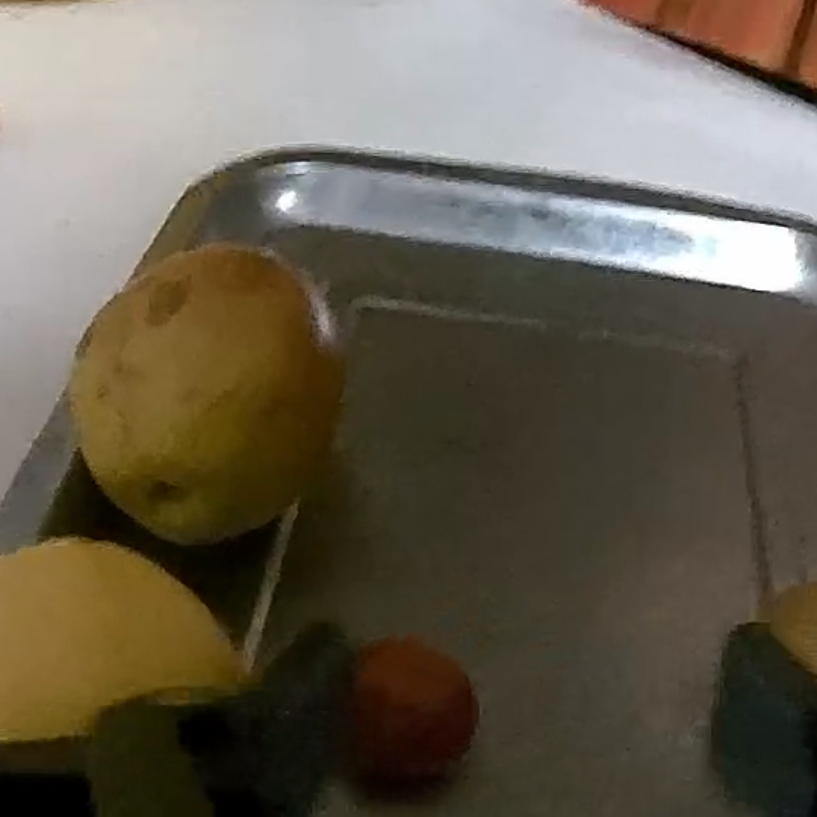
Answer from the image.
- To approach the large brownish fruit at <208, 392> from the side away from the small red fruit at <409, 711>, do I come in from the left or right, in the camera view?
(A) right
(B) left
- B
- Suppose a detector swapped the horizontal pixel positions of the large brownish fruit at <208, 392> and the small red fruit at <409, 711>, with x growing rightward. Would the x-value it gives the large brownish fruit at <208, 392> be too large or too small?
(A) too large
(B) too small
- A
